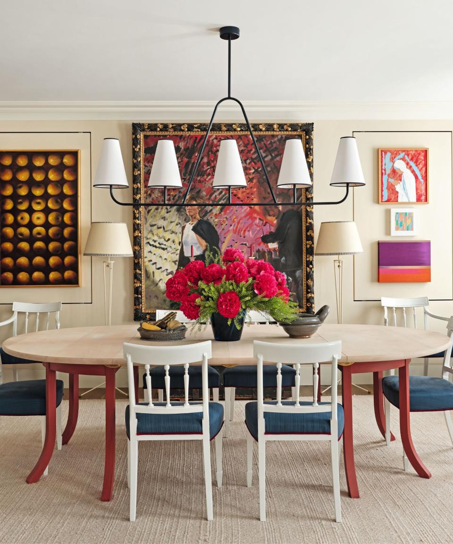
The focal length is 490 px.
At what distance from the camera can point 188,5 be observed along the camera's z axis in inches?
117

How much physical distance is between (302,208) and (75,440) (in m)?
3.00

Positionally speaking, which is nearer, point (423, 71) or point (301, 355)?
point (301, 355)

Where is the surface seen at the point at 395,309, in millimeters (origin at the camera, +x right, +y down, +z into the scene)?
(1746, 382, 5055)

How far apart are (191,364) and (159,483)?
784 millimetres

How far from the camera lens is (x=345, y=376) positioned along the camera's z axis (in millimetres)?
2672

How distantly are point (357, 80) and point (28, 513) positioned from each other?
4.06 metres

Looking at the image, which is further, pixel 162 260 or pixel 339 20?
pixel 162 260

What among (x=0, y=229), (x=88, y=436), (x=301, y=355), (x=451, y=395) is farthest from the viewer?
(x=0, y=229)

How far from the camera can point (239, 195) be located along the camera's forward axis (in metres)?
5.01

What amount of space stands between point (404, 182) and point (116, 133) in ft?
9.80

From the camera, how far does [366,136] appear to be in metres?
5.04

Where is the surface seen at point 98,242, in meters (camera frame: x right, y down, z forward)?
(-1.17, -0.27, 4.48)

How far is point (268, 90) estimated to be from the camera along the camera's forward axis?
4.56m

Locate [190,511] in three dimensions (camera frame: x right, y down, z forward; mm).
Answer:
(-186, 1233, 2527)

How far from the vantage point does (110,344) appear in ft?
9.71

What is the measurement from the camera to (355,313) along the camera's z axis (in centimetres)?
508

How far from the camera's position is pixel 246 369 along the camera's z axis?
3506 millimetres

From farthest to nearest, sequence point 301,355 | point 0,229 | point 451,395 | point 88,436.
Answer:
point 0,229
point 88,436
point 451,395
point 301,355

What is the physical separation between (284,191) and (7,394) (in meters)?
3.23

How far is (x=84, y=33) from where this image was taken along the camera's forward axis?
3334 mm

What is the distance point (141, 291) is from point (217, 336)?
2.06 m
